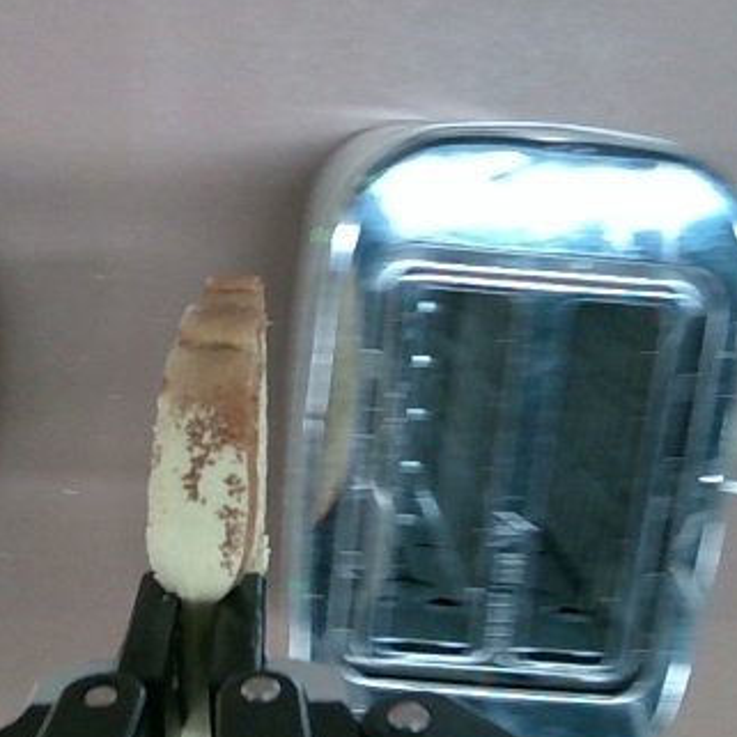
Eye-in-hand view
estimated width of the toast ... 20 millimetres
